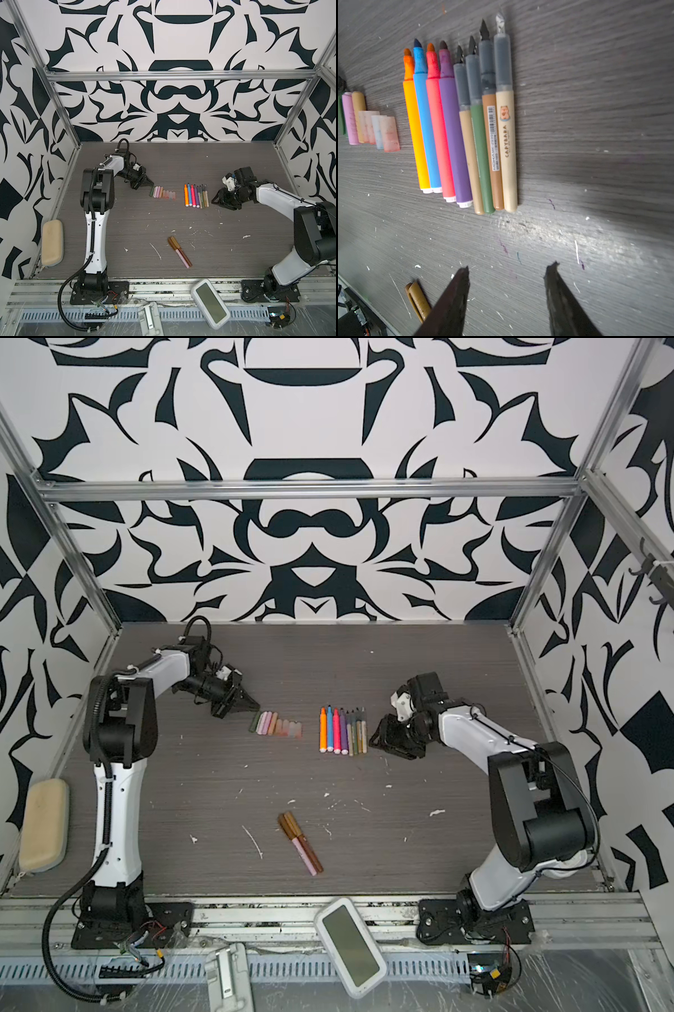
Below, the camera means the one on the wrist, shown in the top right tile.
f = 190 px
Shift needed to aim at the green cap @ (341,116), excluding any forward motion?
[a] 223 millimetres to the right, then 34 millimetres up [b] 223 millimetres to the left, then 34 millimetres up [c] 223 millimetres to the left, then 34 millimetres down [d] 223 millimetres to the right, then 34 millimetres down

[b] 223 millimetres to the left, then 34 millimetres up

Distance from the jaw tips to the green cap @ (341,116) along the approach axis?
[a] 119 millimetres [b] 198 millimetres [c] 542 millimetres [d] 327 millimetres

[b] 198 millimetres

